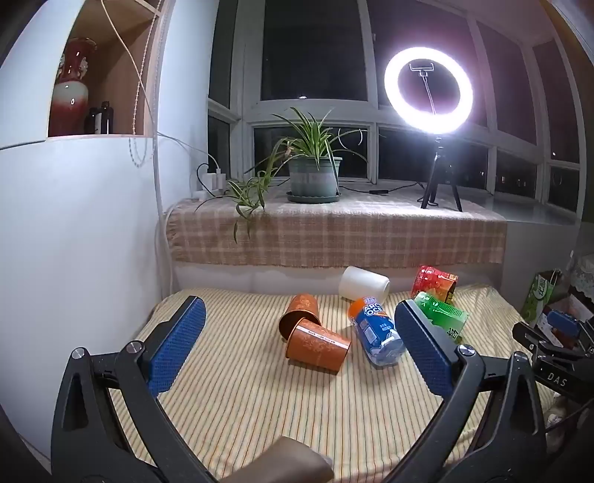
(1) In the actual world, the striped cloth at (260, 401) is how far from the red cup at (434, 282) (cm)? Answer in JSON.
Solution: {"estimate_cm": 39.8}
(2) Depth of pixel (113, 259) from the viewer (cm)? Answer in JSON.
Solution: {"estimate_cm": 35.0}
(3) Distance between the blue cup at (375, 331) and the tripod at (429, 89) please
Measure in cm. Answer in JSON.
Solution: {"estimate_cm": 61.7}
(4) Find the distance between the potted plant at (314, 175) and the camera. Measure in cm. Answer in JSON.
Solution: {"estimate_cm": 55.6}
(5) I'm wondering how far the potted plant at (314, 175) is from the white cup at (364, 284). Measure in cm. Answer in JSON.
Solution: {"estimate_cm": 28.9}
